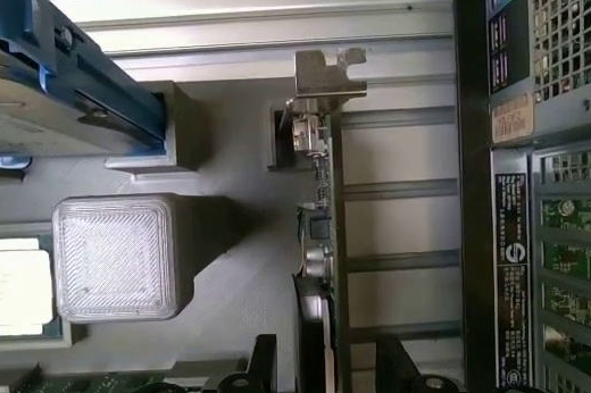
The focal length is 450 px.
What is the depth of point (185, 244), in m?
0.106
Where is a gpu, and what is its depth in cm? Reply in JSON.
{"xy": [319, 274], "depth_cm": 16.7}
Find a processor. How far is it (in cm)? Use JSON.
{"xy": [7, 285], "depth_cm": 22.3}
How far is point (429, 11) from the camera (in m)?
0.242
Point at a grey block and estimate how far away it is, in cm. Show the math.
Location: (113, 258)
Edges: (141, 195), (145, 321)
Size in the image = sqrt((145 - 141)**2 + (321 - 195)**2) = 126 px
Physical size ~ 2.8 cm
Distance = focal length * physical size / size in the image = 450 * 2.8 / 126 = 10.0 cm
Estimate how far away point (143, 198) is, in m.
0.100
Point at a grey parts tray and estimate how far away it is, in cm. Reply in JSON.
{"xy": [236, 308], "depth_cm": 24.0}
